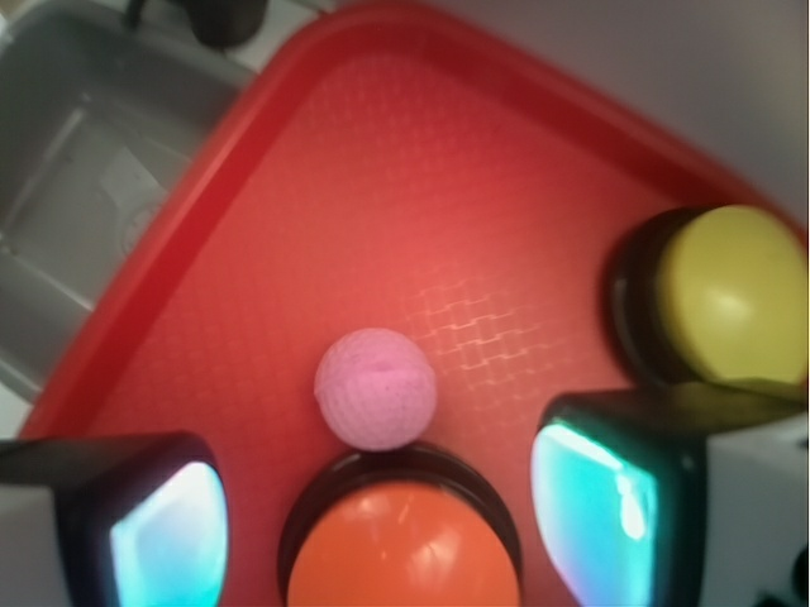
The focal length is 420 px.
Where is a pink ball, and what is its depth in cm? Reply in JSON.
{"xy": [375, 378], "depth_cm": 12.6}
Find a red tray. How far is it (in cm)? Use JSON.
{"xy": [409, 177], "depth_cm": 17.9}
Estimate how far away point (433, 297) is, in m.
0.169
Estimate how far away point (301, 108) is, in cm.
18.4
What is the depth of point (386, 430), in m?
0.129
